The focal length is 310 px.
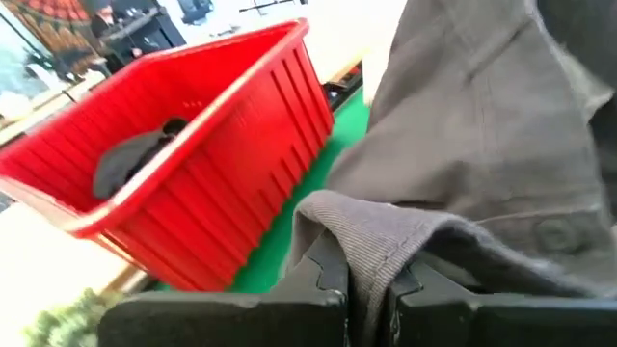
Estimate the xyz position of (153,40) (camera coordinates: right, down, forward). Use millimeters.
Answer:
(-1641, -1420, 3221)

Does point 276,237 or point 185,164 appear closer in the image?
point 185,164

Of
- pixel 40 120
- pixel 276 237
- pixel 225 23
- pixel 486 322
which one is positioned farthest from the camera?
pixel 225 23

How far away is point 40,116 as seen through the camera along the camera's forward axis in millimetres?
2284

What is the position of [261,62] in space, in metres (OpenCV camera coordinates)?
(-0.066, -0.152, 0.416)

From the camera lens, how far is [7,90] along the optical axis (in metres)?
2.328

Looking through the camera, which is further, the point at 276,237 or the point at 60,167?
the point at 60,167

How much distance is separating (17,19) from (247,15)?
277.4 cm

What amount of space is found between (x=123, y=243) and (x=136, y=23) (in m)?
3.393

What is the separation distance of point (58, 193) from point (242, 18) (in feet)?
15.472

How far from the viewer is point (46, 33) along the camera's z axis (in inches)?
106.79

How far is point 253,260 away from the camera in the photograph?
1.555 ft

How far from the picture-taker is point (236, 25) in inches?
186.39

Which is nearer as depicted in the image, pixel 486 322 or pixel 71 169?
pixel 486 322

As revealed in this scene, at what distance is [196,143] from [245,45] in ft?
1.055

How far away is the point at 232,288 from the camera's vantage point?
45.2cm

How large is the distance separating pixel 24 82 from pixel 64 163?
100.07 inches

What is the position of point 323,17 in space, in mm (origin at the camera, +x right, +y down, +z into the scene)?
(45, -585, 1147)

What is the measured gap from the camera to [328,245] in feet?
0.262

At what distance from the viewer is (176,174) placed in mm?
340

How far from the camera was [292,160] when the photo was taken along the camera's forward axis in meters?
0.510

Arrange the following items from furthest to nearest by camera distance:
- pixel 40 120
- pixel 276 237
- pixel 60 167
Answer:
1. pixel 40 120
2. pixel 60 167
3. pixel 276 237

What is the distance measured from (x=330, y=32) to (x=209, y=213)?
33.00 inches
